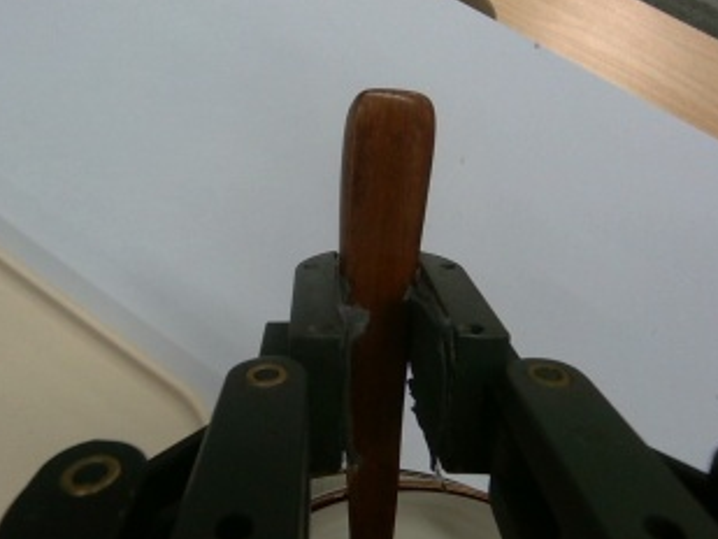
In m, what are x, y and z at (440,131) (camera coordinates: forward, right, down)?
(0.238, 0.038, -0.065)

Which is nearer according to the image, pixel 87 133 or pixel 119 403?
pixel 119 403

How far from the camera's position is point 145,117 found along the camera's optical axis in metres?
0.219

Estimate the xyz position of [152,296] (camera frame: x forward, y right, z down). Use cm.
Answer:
(19.2, -8.0, 1.0)

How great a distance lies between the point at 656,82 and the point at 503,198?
5.50 inches

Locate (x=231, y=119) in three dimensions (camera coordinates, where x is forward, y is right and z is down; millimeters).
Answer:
(225, -58, -68)

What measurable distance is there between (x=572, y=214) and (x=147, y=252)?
0.184 m

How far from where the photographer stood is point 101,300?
0.188 m

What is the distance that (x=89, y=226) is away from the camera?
7.77 inches

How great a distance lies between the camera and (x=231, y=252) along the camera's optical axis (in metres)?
0.203

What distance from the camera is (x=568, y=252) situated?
22.5 cm

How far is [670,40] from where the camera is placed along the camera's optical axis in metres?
0.304

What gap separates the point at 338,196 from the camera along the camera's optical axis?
0.219 metres

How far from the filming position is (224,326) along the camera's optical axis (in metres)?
0.192

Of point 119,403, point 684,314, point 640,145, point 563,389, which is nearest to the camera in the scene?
point 563,389

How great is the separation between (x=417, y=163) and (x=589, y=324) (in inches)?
6.18

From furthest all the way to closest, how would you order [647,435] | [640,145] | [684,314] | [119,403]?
[640,145] → [684,314] → [647,435] → [119,403]

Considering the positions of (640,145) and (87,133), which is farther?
(640,145)

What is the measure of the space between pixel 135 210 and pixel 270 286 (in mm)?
65

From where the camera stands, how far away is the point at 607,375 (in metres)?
0.208

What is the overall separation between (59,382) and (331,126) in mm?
152
